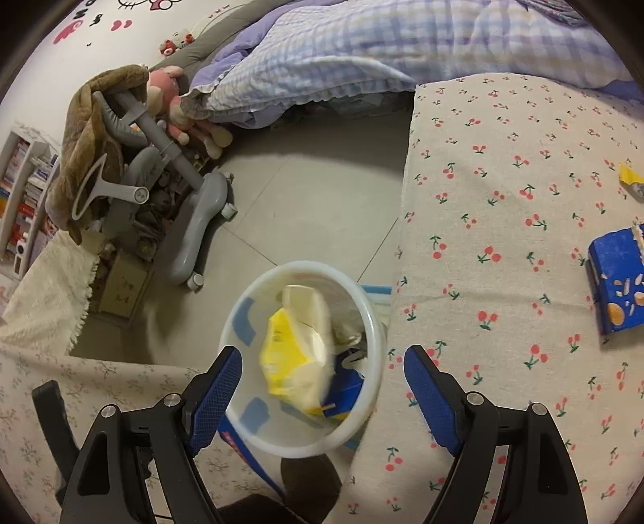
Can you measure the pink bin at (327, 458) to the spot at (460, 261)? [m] pink bin not visible
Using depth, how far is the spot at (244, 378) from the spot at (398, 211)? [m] approx. 0.495 meters
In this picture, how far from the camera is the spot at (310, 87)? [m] approx. 0.491 meters
